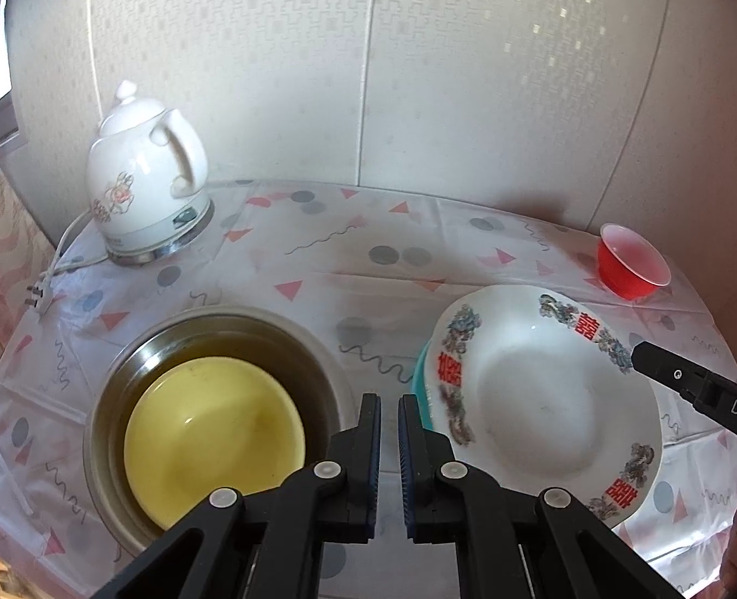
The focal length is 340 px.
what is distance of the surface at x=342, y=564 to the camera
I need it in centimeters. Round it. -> 15
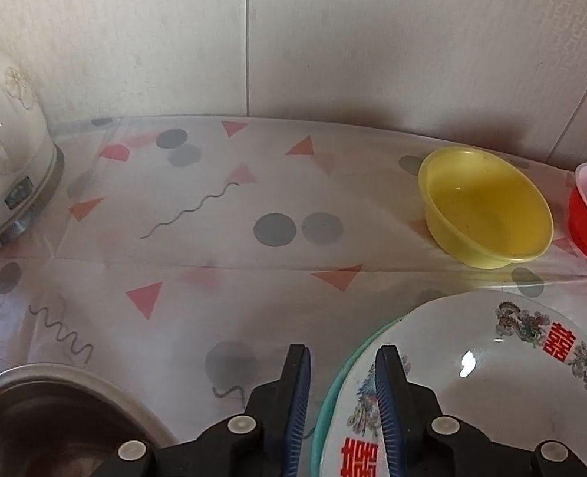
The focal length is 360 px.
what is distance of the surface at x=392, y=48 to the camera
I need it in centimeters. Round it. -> 30
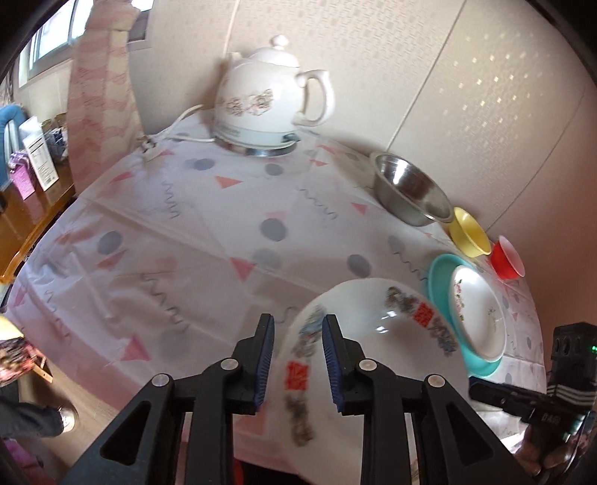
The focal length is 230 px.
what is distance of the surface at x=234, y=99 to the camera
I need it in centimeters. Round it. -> 26
